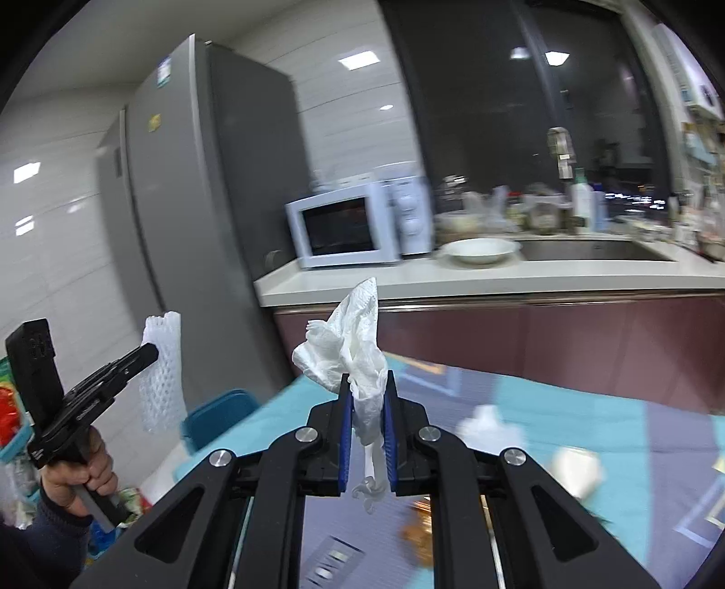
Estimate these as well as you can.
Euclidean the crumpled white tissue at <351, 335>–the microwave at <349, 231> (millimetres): 759
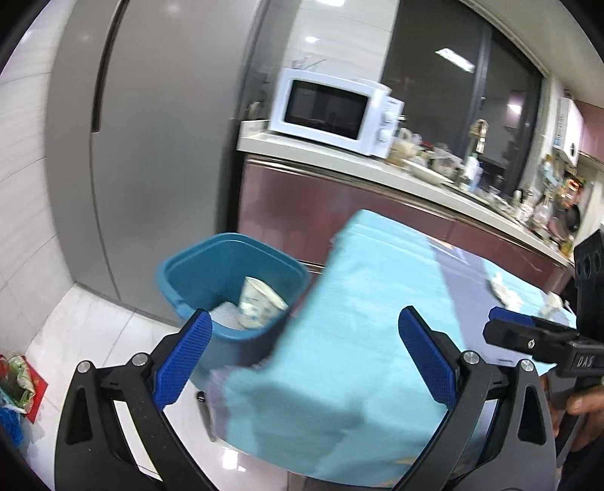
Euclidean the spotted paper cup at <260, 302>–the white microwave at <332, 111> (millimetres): 673
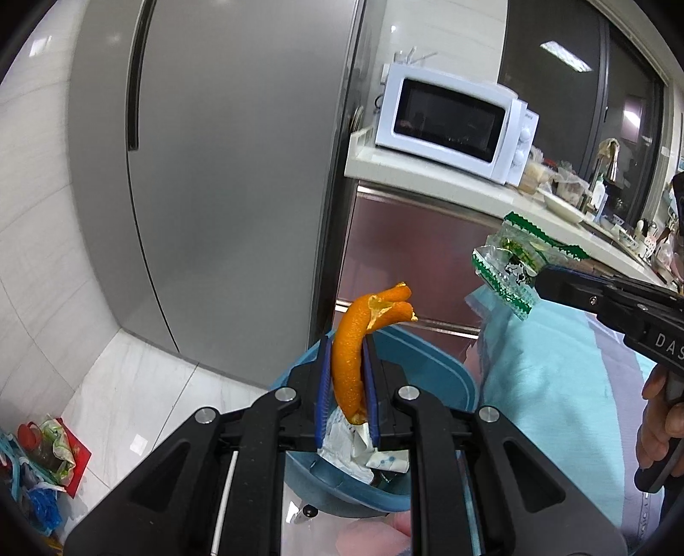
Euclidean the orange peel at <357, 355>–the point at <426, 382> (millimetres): 271
